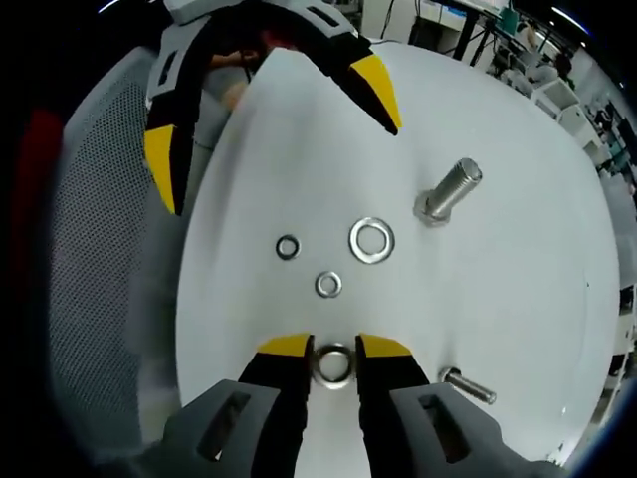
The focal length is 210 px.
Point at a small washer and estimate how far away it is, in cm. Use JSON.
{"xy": [289, 238], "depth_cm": 15.7}
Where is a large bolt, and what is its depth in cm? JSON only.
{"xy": [432, 208], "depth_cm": 14.4}
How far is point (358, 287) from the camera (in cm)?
14.7
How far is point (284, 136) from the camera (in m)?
0.18
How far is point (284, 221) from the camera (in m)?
0.16
